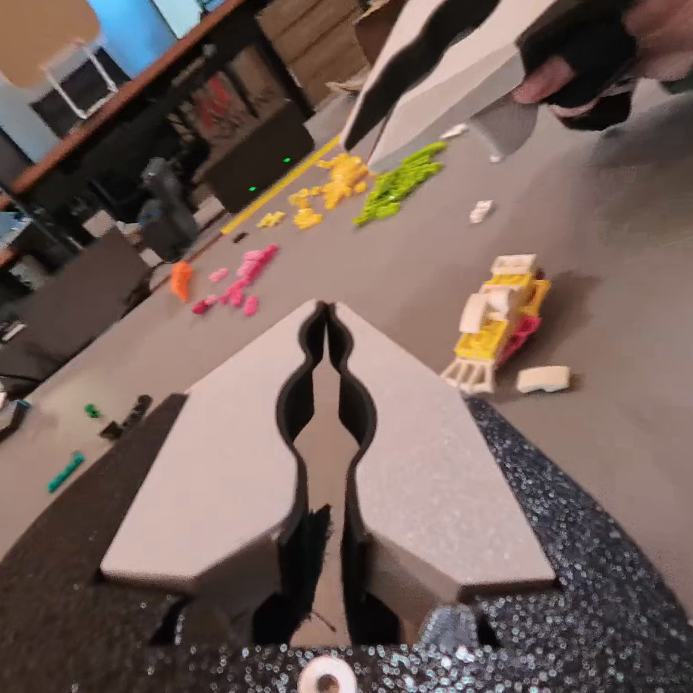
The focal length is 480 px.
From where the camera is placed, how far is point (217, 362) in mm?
331

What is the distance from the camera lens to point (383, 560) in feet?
0.228

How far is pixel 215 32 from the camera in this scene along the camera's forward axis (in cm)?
151.5

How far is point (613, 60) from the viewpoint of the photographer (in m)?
0.190

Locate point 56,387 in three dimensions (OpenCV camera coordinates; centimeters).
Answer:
(-30.4, 4.3, 48.3)

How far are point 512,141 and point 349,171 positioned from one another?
234 mm

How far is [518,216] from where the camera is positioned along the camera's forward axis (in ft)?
0.843

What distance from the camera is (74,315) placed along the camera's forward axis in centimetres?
60.3

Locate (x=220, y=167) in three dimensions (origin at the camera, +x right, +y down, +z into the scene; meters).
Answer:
(-0.142, -0.196, 0.525)

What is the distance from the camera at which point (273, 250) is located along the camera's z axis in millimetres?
403

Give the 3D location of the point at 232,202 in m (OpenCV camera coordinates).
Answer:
(-0.133, -0.164, 0.546)

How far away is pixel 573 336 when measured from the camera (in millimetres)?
186

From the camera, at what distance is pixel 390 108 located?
8.24 inches
